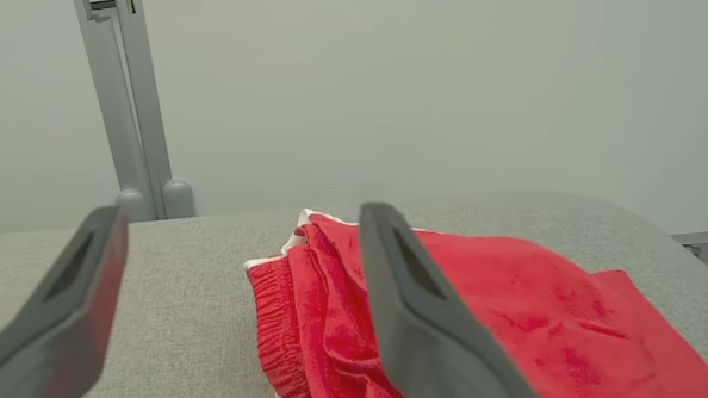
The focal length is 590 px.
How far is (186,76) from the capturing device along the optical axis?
0.577 meters

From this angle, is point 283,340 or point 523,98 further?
point 523,98

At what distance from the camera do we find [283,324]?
235mm

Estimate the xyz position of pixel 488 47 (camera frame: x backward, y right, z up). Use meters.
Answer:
(-0.650, 0.137, 0.160)

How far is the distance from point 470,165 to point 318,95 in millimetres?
210

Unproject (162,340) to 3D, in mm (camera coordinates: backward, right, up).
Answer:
(-306, -102, -77)

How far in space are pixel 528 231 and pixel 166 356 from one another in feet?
0.848

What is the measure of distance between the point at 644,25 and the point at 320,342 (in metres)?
0.603

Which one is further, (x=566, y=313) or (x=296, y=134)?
(x=296, y=134)

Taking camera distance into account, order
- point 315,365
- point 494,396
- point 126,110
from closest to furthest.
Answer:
point 494,396 < point 315,365 < point 126,110

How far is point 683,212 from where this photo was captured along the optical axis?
84.9cm

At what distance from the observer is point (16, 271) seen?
1.162ft

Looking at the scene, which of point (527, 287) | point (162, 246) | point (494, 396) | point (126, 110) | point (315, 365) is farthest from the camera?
point (126, 110)

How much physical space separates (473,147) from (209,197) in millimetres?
311

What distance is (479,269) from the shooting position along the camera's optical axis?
0.295 m

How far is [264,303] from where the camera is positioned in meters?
0.248

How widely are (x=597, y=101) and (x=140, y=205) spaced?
20.71 inches

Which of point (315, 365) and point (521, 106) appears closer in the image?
point (315, 365)

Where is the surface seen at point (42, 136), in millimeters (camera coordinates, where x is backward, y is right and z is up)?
(-548, -316, 64)

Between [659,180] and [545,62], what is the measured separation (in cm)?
24.6

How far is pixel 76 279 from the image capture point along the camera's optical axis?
0.268 feet

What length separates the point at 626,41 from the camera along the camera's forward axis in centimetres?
68.5

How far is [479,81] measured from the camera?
671mm
